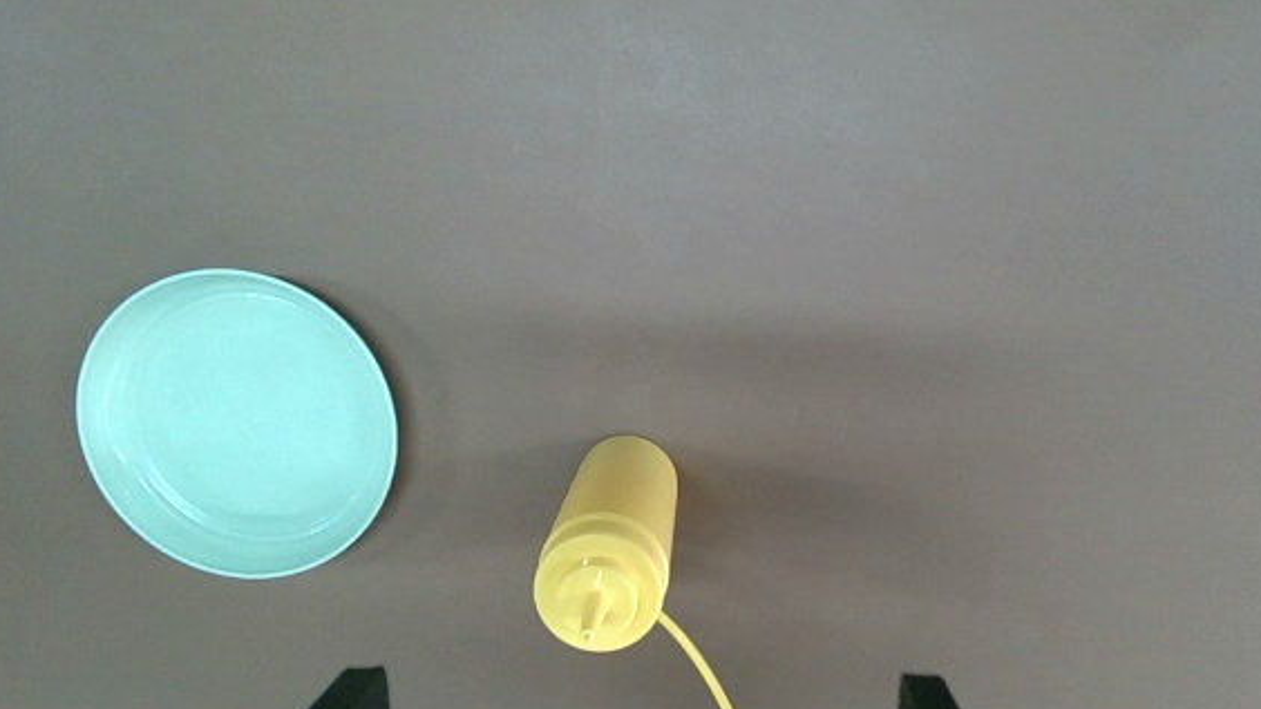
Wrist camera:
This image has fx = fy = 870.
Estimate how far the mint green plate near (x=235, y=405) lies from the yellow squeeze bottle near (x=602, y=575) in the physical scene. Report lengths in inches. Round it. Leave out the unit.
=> 12
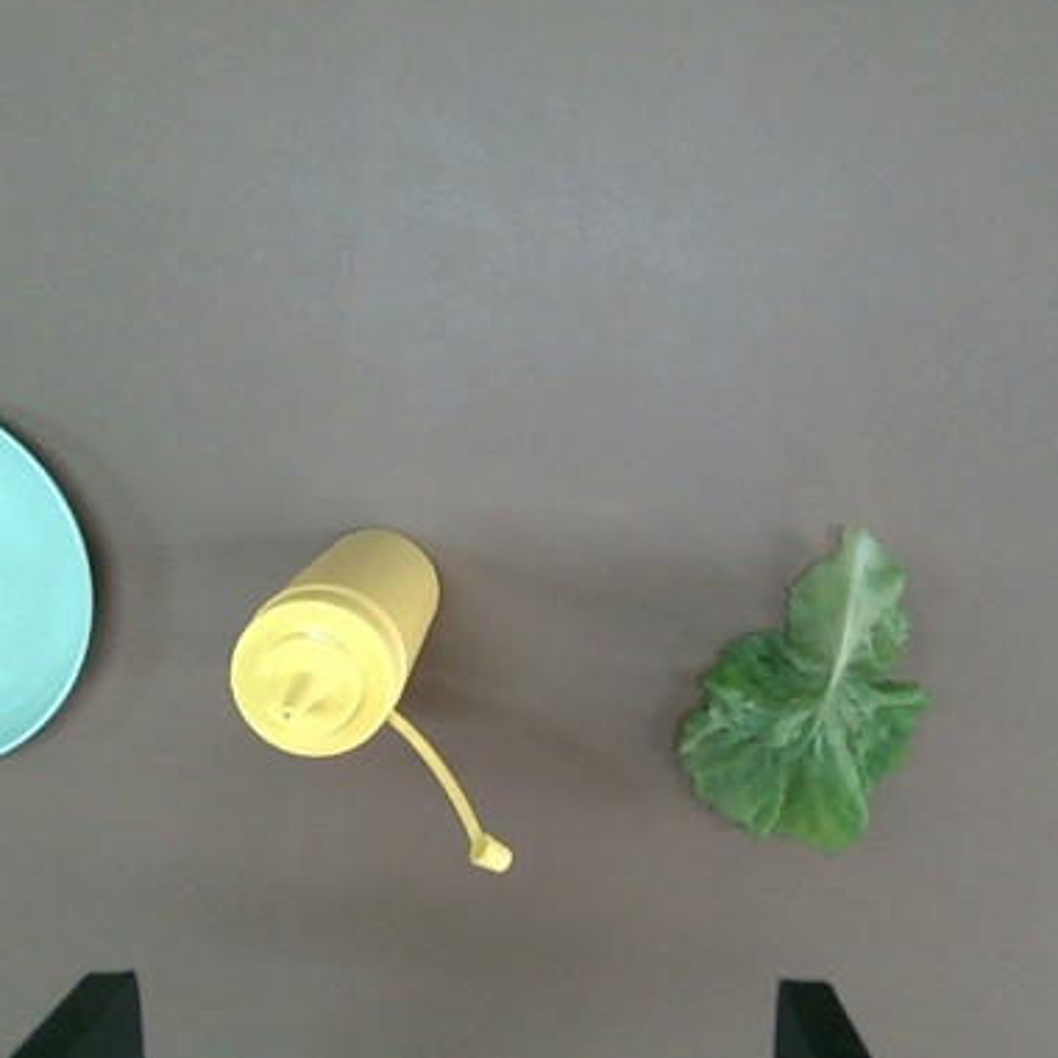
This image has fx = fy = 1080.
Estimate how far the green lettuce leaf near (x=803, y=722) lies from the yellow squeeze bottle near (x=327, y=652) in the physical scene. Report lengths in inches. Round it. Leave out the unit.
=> 11
